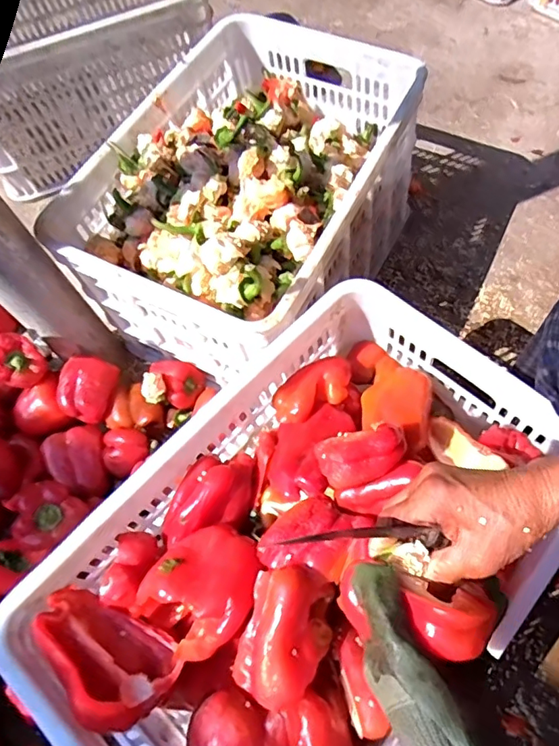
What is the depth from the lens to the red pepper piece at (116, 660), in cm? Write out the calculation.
Edges: (31, 624), (164, 699)
Actual span parallel to the image plane ≈ 14.4 cm
Apparent span = √((164 − 31)² + (699 − 624)²) = 153 px
Focal length ≈ 520 px
Depth = focal length × actual span / apparent span = 520 × 14.4 / 153 = 48.9 cm
